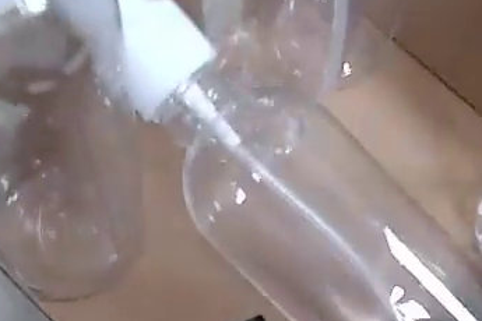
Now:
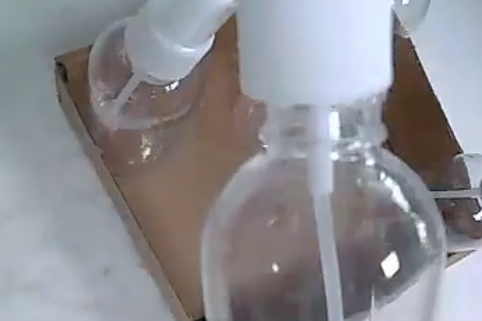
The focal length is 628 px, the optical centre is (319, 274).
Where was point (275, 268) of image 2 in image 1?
moved
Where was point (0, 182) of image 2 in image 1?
out of view
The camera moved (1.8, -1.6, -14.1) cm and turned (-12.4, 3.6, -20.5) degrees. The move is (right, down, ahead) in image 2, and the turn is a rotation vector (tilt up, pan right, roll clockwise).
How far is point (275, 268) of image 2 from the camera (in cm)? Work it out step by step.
Match in image 1: it moved, so can't triangulate
Depth by eye ~ 11.2 cm
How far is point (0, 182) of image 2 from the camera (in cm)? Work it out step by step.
Match in image 1: out of view, so can't triangulate
Depth by eye ~ 28.6 cm
